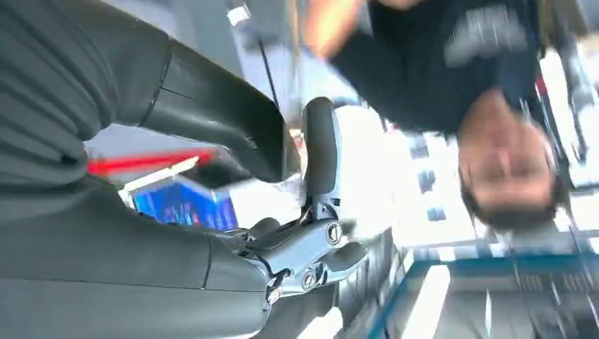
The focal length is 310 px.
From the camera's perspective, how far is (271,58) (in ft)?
8.696

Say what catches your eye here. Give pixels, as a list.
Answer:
- seated person (487, 106)

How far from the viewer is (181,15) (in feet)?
3.964

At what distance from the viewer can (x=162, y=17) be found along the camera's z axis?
5.527 feet

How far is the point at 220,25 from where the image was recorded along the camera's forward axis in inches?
50.73

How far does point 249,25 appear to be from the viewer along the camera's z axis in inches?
80.44

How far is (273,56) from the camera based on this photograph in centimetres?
264.3
